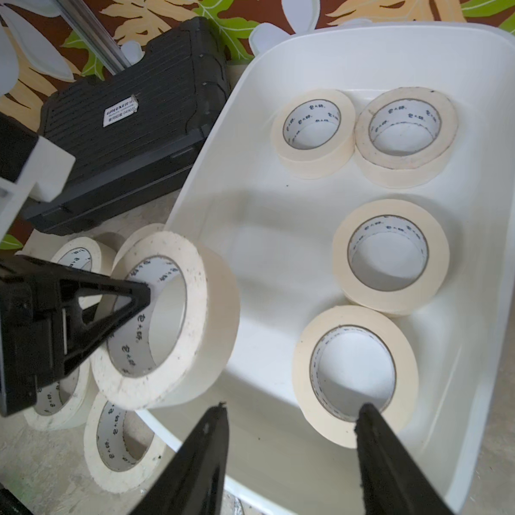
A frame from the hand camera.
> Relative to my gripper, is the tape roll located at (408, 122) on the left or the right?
Hmm, right.
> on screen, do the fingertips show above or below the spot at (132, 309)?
The fingertips appear below the spot at (132, 309) in the image.
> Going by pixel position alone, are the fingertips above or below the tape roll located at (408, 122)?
In the photo, the fingertips are below the tape roll located at (408, 122).
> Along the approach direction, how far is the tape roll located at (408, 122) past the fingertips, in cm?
36.1 centimeters in the pointing direction.
